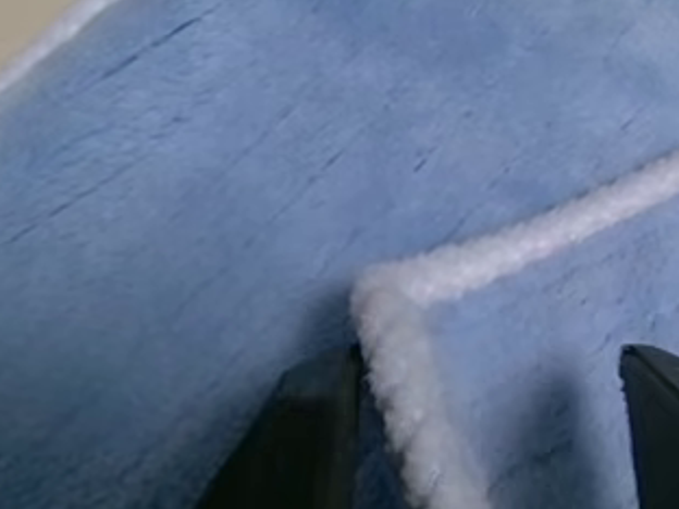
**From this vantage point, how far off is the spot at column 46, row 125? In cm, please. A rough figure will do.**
14 cm

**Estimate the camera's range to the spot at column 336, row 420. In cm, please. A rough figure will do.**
9 cm

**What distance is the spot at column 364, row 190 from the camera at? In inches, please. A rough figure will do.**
6 in

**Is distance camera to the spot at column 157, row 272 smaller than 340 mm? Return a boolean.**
True

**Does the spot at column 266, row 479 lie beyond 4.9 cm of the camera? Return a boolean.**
True

